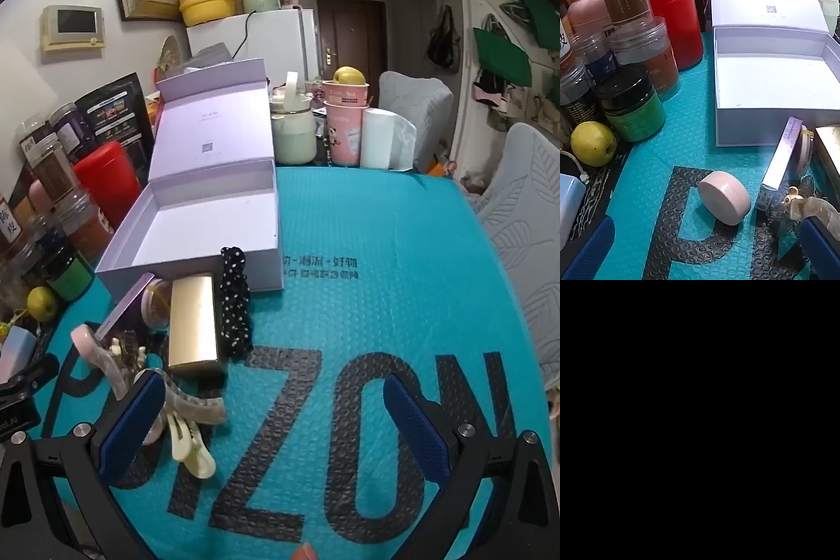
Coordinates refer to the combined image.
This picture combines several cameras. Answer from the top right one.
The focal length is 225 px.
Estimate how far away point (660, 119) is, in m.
0.281
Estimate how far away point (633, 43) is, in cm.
25.3
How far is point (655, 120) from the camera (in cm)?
27.4
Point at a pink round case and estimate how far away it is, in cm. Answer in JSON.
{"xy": [724, 202], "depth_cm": 18.1}
